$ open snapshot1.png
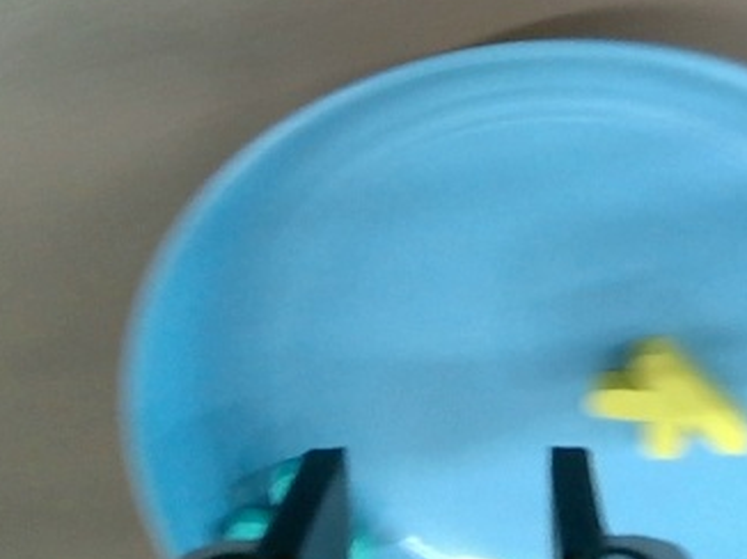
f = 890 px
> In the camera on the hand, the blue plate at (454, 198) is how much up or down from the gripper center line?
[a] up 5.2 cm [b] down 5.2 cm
a
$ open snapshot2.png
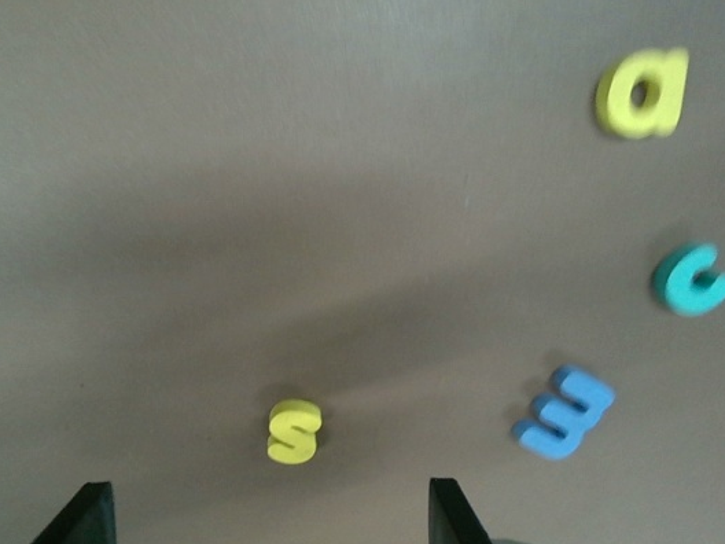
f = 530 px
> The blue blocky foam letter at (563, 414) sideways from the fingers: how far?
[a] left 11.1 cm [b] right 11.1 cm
b
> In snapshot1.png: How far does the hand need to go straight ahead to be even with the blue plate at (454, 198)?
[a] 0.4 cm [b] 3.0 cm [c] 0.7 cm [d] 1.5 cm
b
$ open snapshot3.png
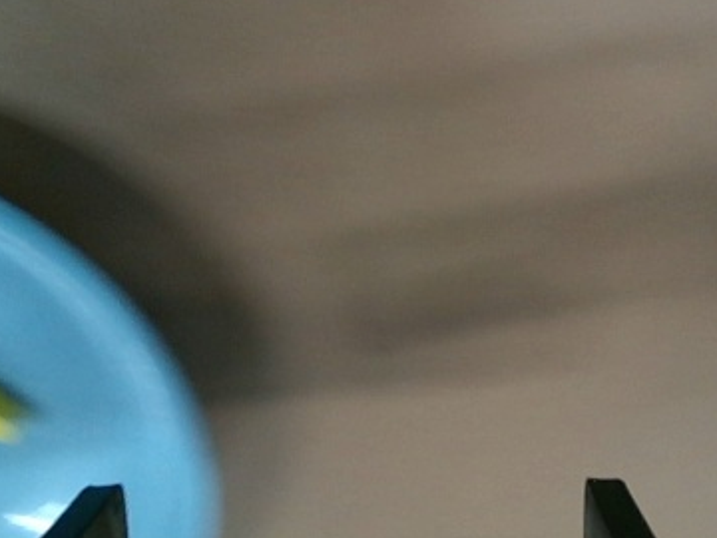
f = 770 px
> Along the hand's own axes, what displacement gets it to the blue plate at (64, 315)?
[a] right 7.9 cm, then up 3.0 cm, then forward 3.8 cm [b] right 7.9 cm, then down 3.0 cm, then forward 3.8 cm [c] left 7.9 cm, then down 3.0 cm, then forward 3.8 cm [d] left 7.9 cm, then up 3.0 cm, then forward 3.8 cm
d
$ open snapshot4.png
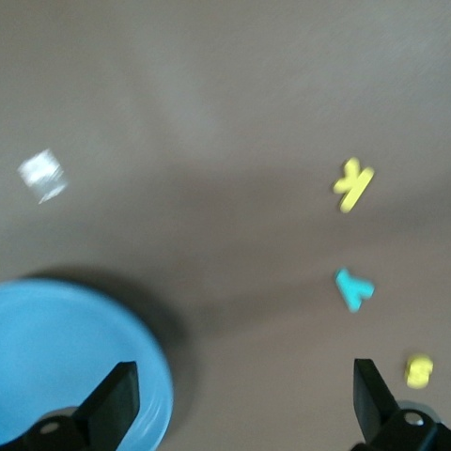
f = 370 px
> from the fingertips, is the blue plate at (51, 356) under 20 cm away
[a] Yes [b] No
b
